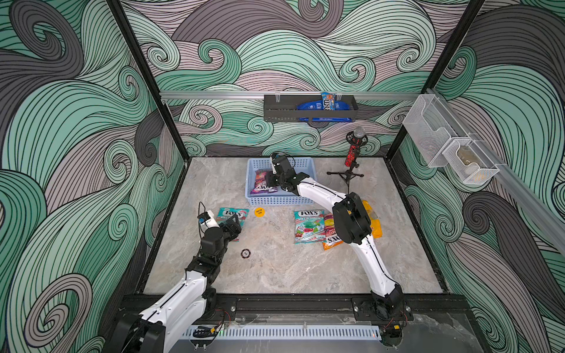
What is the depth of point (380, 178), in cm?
114.5
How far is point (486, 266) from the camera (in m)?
0.701
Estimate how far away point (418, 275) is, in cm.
82.4
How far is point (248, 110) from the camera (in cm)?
106.0
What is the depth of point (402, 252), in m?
0.881
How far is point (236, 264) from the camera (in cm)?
85.2
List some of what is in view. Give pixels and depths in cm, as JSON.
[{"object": "black base mounting rail", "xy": [445, 311], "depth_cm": 74.8}, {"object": "small black ring", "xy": [245, 253], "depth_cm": 87.5}, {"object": "blue package in shelf", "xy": [314, 105], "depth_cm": 94.4}, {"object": "white slotted cable duct", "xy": [191, 333], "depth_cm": 70.7}, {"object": "small clear bin with contents", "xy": [464, 156], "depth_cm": 68.9}, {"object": "red microphone on tripod", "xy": [355, 139], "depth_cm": 97.7}]
